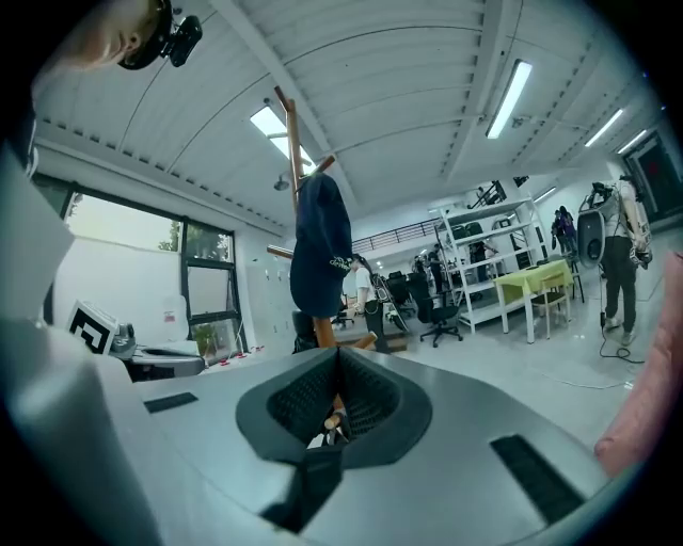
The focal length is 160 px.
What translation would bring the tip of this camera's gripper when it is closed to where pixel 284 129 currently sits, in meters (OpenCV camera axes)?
(-0.481, -1.292, 0.993)

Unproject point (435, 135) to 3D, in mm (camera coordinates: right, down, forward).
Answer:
(1352, -1911, 1676)

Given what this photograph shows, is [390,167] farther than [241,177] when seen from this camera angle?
Yes

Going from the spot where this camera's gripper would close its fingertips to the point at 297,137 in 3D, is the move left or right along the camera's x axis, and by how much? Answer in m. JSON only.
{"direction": "left", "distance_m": 0.115}

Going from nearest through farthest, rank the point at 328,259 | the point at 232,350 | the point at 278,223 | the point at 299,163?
1. the point at 328,259
2. the point at 299,163
3. the point at 232,350
4. the point at 278,223

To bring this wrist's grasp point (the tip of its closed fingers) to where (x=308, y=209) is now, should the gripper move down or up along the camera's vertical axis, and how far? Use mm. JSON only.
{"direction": "up", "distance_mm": 152}

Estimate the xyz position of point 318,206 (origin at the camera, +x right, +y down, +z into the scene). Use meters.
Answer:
(-0.036, -0.108, 0.258)

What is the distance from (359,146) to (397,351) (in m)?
2.938

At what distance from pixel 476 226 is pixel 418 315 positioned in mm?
1739

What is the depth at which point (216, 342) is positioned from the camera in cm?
203.2

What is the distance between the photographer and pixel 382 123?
1482mm

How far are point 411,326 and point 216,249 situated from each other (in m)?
3.907

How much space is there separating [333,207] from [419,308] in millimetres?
2397

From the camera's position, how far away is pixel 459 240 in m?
2.109

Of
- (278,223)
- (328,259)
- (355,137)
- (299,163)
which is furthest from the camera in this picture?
(278,223)

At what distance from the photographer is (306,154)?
1.439 metres

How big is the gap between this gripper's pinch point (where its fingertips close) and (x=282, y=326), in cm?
269.8

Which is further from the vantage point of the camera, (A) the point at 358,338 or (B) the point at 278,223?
(B) the point at 278,223

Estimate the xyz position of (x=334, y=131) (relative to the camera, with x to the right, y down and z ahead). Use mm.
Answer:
(-66, -1622, 1530)

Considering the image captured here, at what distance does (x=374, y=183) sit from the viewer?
2695 mm

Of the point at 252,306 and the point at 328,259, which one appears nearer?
the point at 328,259

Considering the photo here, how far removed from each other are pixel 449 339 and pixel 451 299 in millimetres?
834

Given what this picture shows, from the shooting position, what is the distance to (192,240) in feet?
6.359

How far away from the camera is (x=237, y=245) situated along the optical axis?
2.591 meters

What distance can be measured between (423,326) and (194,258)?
4052 mm

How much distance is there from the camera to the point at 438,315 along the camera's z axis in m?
2.084

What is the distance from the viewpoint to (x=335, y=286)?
0.959 ft
